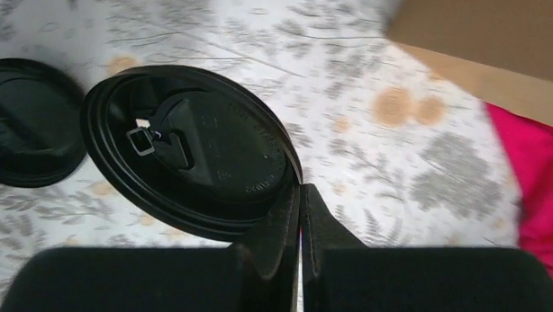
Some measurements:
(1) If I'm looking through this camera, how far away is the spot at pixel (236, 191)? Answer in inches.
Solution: About 6.7in.
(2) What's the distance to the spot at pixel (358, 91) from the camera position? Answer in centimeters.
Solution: Close to 34.4cm.
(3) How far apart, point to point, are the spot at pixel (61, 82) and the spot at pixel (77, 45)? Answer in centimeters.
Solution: Approximately 3.3cm.
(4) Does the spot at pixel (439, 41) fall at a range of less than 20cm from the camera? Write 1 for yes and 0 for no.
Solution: 0
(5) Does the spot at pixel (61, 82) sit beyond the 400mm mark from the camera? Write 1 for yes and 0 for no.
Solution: 0
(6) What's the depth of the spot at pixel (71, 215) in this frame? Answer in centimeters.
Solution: Looks like 34.8cm.
